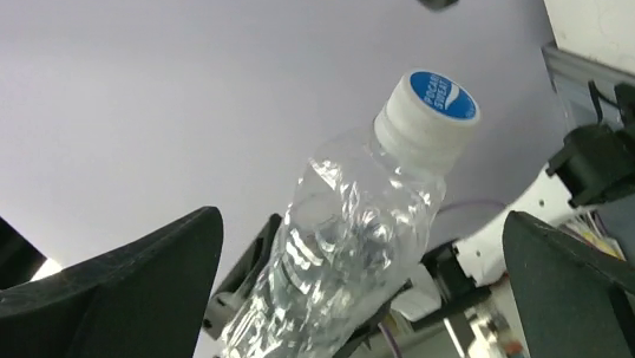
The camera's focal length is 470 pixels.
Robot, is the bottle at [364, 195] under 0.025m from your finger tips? Nope
